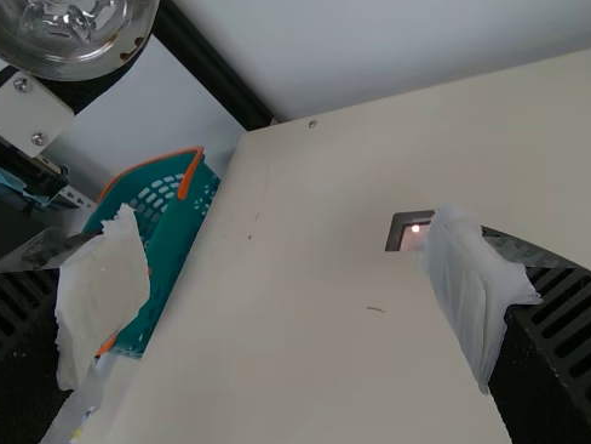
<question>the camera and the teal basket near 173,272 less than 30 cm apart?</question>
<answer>no</answer>
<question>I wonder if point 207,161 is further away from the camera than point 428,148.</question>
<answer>yes</answer>
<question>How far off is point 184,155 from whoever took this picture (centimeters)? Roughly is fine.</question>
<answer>It's 88 cm away.</answer>
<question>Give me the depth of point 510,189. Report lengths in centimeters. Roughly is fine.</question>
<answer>47 cm, roughly.</answer>
